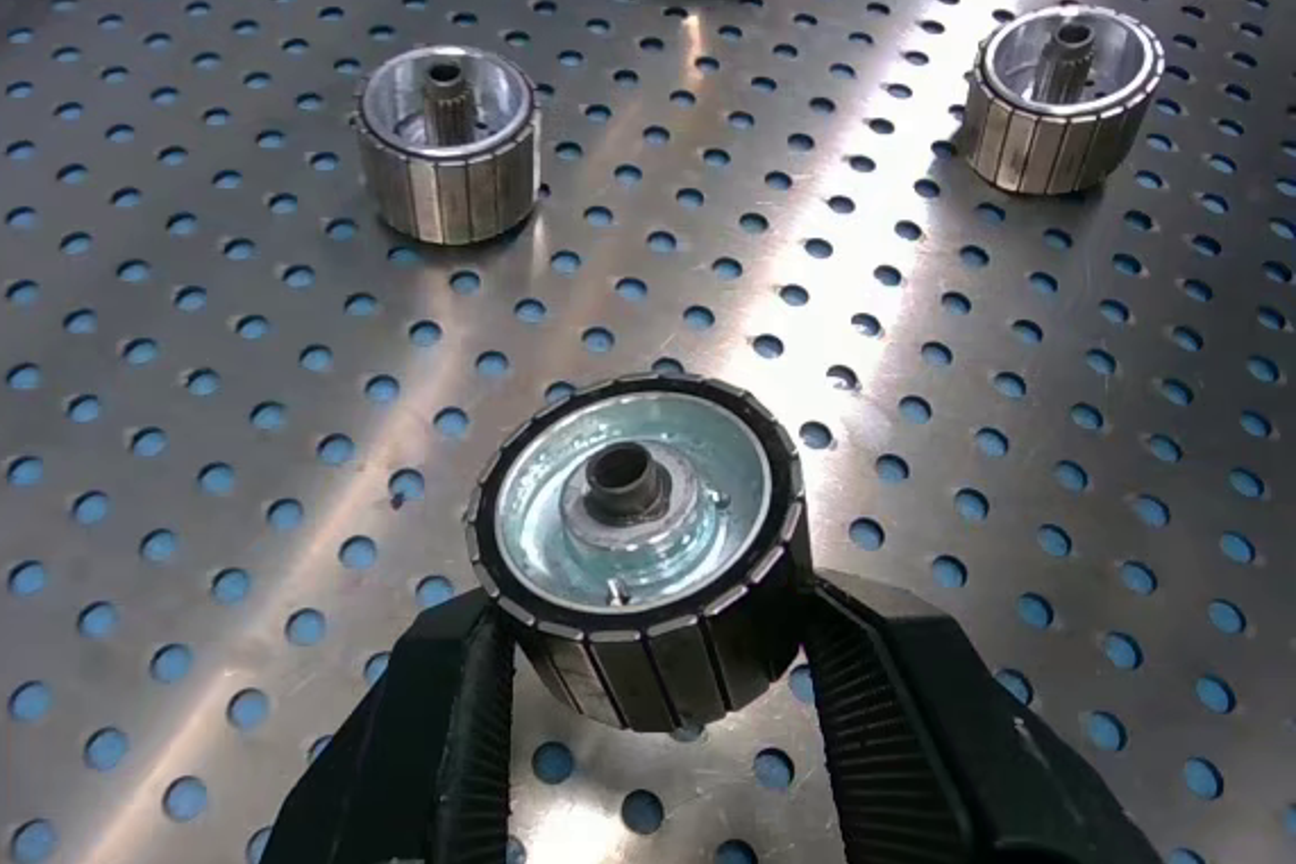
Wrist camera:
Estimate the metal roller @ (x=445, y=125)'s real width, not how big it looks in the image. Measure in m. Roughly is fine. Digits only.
0.03
